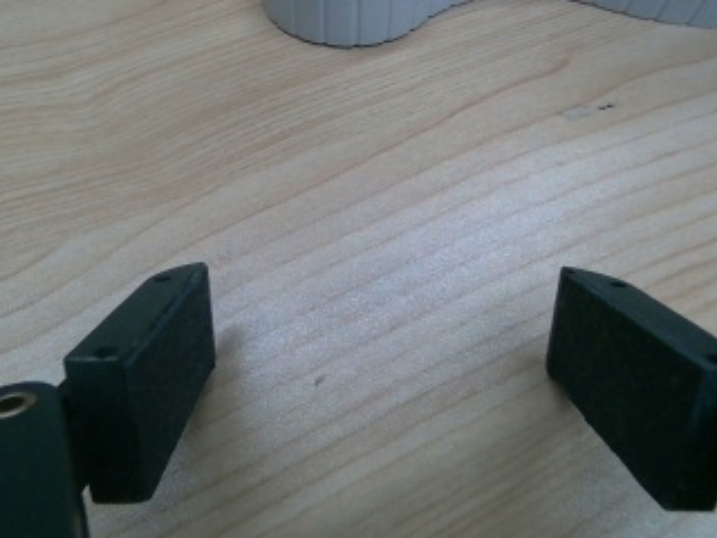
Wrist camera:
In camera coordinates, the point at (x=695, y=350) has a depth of 2.9 in.
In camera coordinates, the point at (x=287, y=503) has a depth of 4.8 in.
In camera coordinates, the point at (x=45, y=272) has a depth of 5.9 in.
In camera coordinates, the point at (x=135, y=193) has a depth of 6.6 in.
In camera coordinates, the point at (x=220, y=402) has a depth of 5.2 in.
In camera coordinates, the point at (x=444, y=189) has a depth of 7.0 in.
